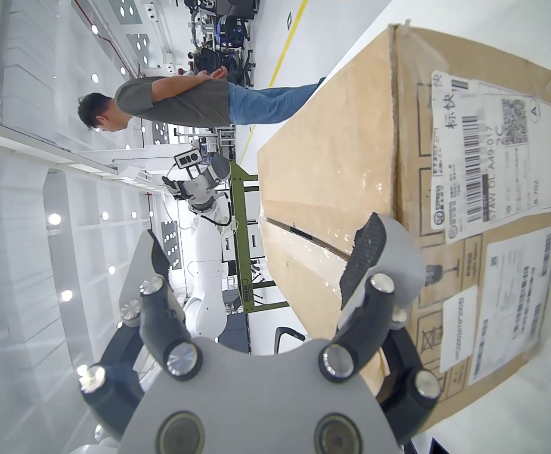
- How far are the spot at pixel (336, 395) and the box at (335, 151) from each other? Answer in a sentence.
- The box at (335, 151) lies at a distance from the spot at pixel (336, 395) of about 4.8in.
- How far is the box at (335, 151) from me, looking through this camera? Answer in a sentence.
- The box at (335, 151) is at a depth of 5.1in.
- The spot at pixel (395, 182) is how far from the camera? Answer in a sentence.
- From the viewpoint of this photo, the spot at pixel (395, 182) is 3.7in away.
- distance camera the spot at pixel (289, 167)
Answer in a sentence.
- The spot at pixel (289, 167) appears at a camera distance of 8.5in.
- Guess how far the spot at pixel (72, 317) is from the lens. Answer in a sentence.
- Relative to the camera, the spot at pixel (72, 317) sits at a depth of 157.1in.
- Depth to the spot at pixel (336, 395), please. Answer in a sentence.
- The spot at pixel (336, 395) sits 1.9in from the camera.
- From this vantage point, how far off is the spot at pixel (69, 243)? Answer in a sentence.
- The spot at pixel (69, 243) has a depth from the camera of 157.5in.
